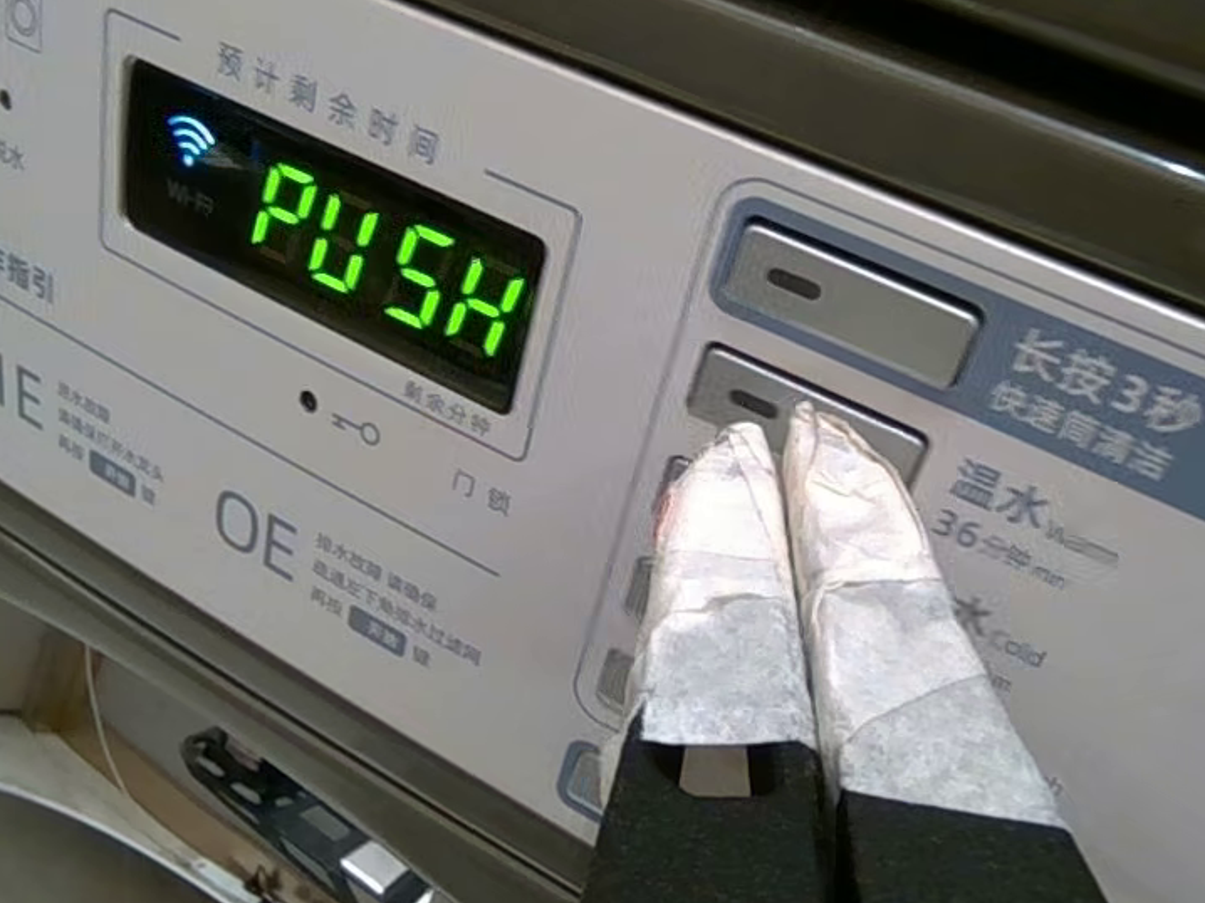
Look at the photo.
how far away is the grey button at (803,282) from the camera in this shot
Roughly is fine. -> 13 cm
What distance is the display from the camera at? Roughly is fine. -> 15 cm
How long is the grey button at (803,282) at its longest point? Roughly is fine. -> 3 cm
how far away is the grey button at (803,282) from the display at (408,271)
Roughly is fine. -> 6 cm
